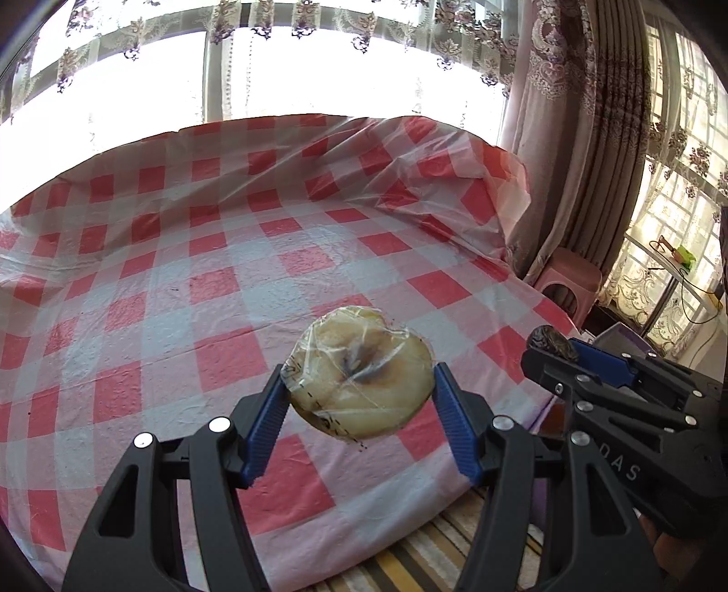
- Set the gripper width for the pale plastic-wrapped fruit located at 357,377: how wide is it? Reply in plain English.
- Roughly 5.9 cm.
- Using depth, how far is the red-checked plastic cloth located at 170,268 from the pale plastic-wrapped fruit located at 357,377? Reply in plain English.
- Approximately 32.0 cm.
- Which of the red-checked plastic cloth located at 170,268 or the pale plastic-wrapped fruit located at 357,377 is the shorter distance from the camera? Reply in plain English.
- The pale plastic-wrapped fruit sits closer.
